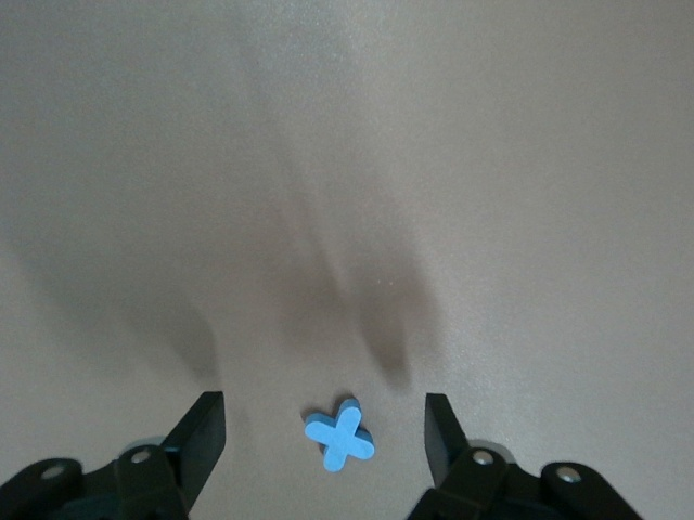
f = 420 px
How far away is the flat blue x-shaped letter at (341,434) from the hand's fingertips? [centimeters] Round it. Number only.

1

